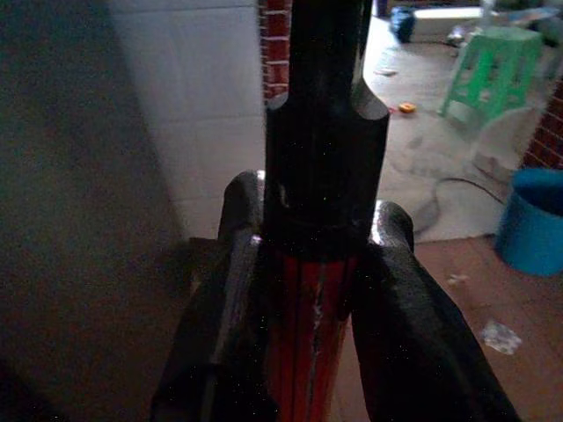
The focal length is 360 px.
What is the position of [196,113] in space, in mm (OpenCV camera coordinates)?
(-216, -235, 884)

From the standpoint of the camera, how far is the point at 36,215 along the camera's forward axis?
376 mm

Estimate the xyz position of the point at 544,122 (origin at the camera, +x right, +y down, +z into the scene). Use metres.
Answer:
(0.892, -0.294, 1.215)

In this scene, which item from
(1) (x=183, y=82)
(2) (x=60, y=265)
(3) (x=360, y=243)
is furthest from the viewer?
(1) (x=183, y=82)

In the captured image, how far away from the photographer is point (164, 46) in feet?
2.568

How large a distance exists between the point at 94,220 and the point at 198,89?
1.518 feet

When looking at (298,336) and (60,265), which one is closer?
(298,336)

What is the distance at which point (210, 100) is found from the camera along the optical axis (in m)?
0.866

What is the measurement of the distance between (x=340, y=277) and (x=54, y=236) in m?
0.426

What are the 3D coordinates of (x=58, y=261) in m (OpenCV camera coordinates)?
(-0.256, 0.060, 0.404)

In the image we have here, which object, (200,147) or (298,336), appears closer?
(298,336)

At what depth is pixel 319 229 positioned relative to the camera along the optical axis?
2.66 inches

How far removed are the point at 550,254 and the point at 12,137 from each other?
125.1 centimetres

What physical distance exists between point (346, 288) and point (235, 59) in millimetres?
823

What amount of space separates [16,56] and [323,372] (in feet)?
1.484

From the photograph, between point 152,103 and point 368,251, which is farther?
point 152,103

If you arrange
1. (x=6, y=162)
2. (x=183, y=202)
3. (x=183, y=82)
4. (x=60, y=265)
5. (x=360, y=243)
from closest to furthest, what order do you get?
(x=360, y=243) → (x=6, y=162) → (x=60, y=265) → (x=183, y=82) → (x=183, y=202)

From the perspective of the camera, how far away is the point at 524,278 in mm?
1089

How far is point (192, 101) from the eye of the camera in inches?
34.03

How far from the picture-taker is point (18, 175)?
0.355 metres

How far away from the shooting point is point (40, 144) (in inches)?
15.58

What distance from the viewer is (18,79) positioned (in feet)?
1.226

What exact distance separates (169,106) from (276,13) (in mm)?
331
